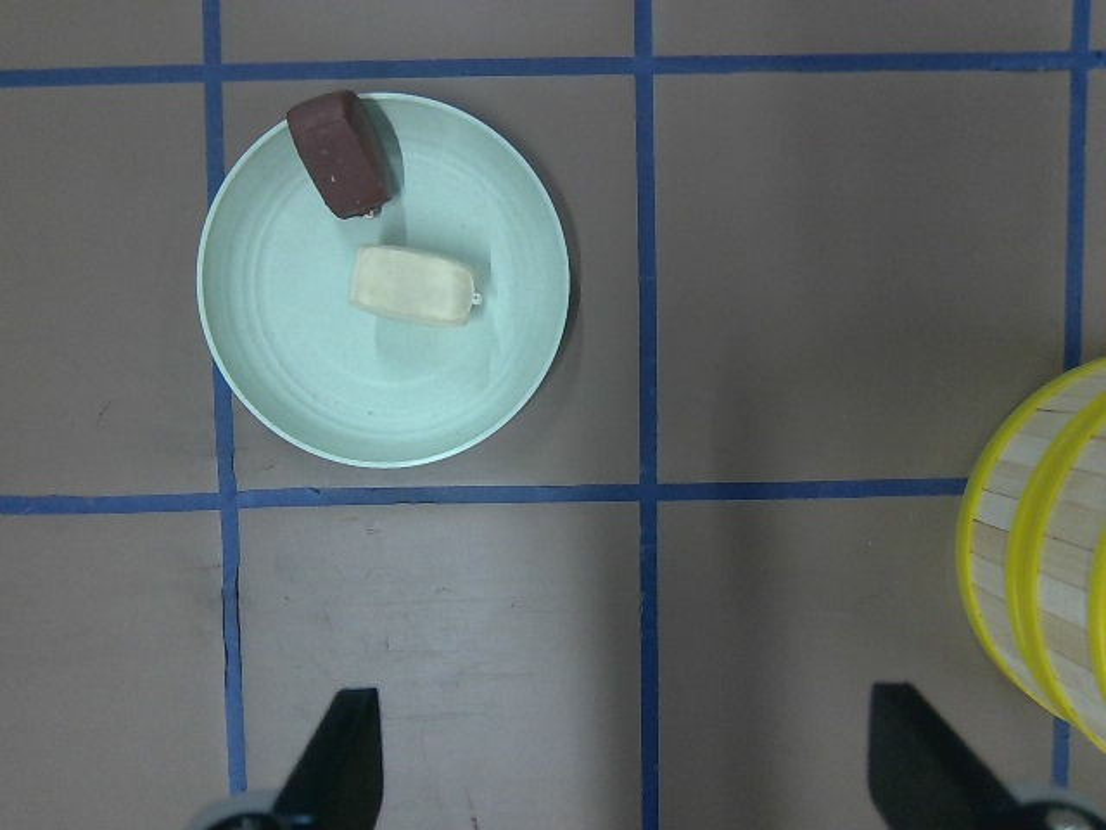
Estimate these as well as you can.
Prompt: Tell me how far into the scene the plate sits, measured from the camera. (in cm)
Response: 45.4 cm

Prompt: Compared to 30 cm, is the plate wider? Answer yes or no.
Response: No

